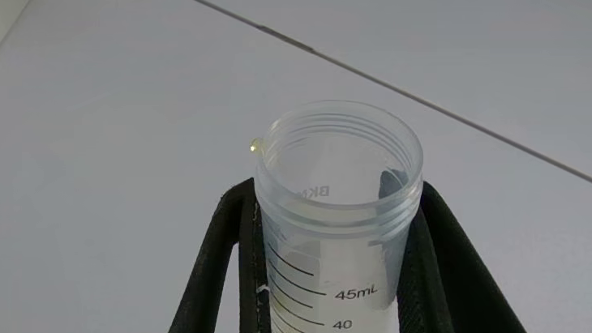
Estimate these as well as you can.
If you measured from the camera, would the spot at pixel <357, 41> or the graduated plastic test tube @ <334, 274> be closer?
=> the graduated plastic test tube @ <334, 274>
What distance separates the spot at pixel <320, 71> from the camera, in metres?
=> 0.417 m
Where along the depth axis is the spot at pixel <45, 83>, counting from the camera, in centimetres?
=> 35.3 cm
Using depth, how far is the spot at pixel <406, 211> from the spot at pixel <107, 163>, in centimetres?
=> 25.1 cm
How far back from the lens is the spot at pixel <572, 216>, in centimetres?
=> 42.0 cm
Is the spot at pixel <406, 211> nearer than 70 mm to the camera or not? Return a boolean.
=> false
